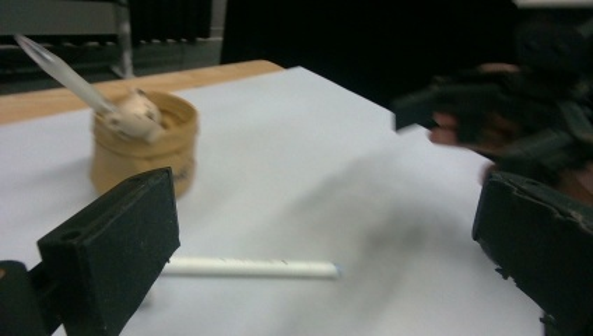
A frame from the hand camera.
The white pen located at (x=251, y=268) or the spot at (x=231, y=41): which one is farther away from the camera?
The spot at (x=231, y=41).
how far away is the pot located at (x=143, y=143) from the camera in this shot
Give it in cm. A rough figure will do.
About 21 cm.
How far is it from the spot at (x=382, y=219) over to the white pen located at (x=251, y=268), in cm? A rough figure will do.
About 16 cm.
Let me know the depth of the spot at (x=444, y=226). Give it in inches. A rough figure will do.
About 14 in.
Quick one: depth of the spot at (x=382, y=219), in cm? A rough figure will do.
About 33 cm.
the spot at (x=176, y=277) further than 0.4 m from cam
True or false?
False.
